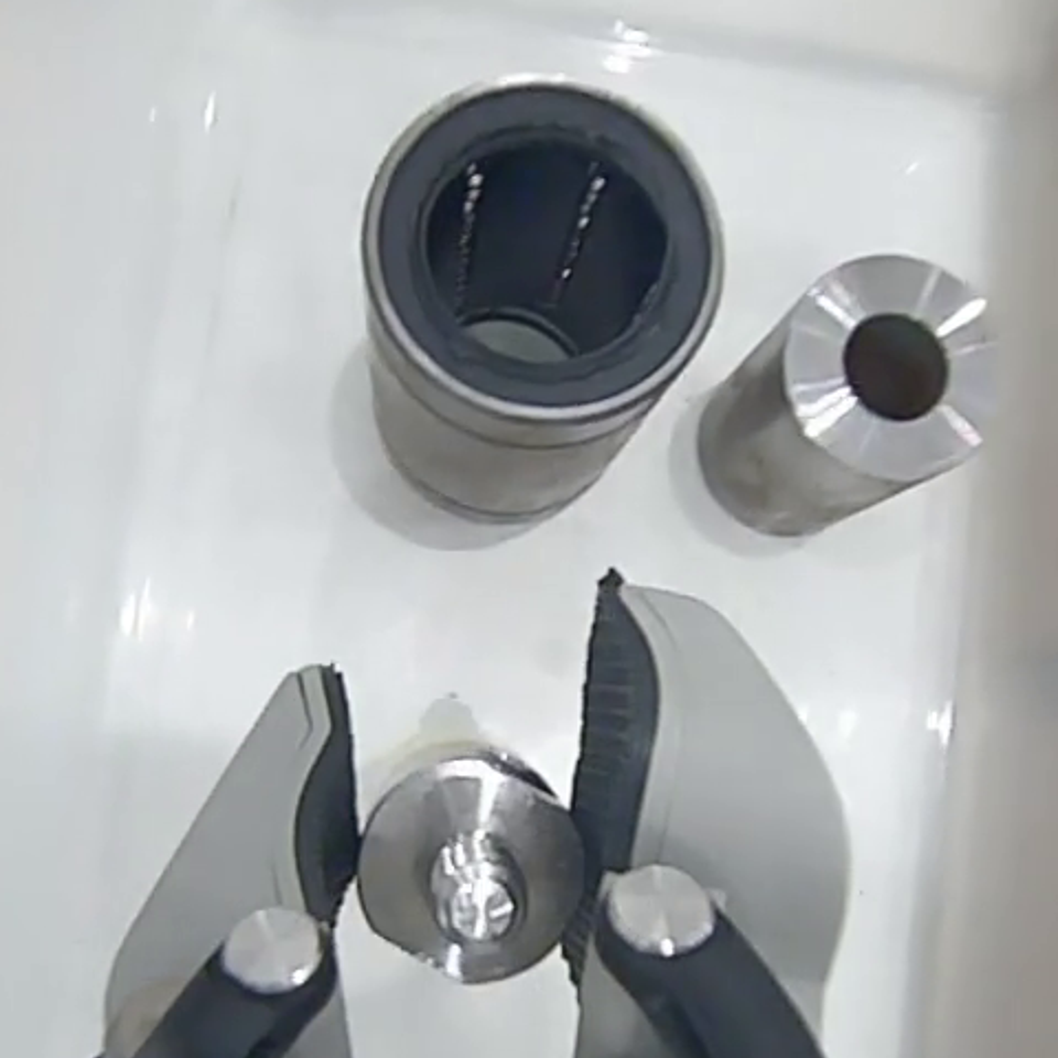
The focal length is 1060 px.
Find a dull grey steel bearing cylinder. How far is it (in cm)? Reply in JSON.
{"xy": [536, 228], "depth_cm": 17.4}
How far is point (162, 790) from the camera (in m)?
0.206
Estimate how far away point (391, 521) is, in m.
0.213
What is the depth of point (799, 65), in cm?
22.3
